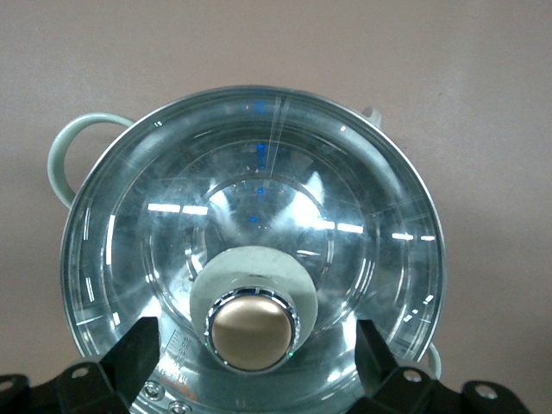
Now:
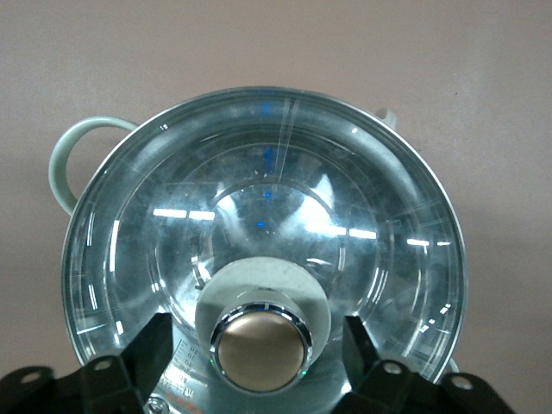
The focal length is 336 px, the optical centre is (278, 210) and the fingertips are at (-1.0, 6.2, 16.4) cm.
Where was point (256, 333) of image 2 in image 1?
[247, 315]
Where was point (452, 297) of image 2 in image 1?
[433, 288]
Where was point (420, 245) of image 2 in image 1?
[404, 239]
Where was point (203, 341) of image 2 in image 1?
[198, 325]
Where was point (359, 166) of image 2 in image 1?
[345, 161]
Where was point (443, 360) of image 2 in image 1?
[423, 346]
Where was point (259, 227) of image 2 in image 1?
[251, 221]
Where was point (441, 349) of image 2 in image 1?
[421, 337]
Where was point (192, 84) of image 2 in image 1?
[186, 82]
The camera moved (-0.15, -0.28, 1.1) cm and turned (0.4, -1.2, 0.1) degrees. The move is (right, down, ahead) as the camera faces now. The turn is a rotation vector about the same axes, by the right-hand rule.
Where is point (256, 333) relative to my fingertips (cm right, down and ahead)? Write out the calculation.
In image 1: (247, 315)
Lens distortion: small
With the camera's turn undone = (247, 315) rotated by (-0.4, 1.2, -0.1) degrees = (254, 317)
Parallax in y = 317 - 333 = -16 px
Pixels from centre = 317 - 210 = 107 px
Depth = (focal length · move down - pixels from centre · move ahead) / parallax = (336 · (-0.28) - 107 · 1.1) / (-16) = (-94.08 - 117.7) / (-16) = -211.78 / (-16) = 13.2 cm
Right of the camera = (x - centre x) · depth / focal length = (256 - 278) · 13.2 / 336 = -0.9 cm
Down from the camera = (y - centre y) · depth / focal length = (333 - 210) · 13.2 / 336 = 4.8 cm
Offset = (right, down, depth) - fingertips = (-0.9, 4.8, 13.2) - (-1.0, 6.2, 16.4) = (0.1, -1.4, -3.2) cm
Between the fingers? maybe
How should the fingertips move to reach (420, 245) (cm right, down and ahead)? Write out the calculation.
In image 1: (404, 239)
Lens distortion: small
With the camera's turn undone = (404, 239) rotated by (-0.4, 1.2, -0.1) degrees = (412, 241)
Parallax in x = 412 - 420 = -8 px, too small to triangulate
Depth ≈ 21.6 cm
Right of the camera = (x - centre x) · depth / focal length = (420 - 278) · 21.6 / 336 = 9.1 cm
Down from the camera = (y - centre y) · depth / focal length = (245 - 210) · 21.6 / 336 = 2.2 cm
Offset = (right, down, depth) - fingertips = (9.1, 2.2, 21.6) - (-1.0, 6.2, 16.4) = (10.1, -4.0, 5.2) cm
Between the fingers? no
